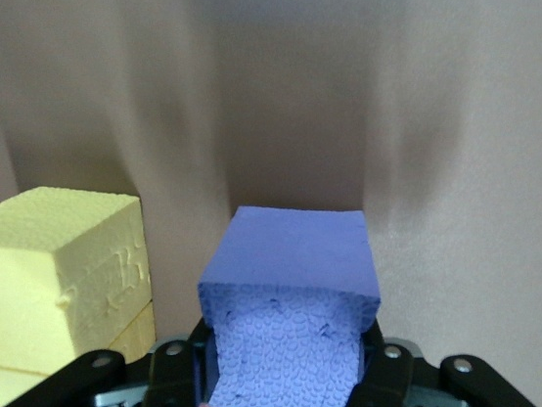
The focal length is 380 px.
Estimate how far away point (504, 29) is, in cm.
14.6
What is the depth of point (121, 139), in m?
0.184
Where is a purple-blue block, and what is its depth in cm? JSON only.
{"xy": [288, 286], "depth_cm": 12.0}
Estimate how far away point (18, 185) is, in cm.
20.2
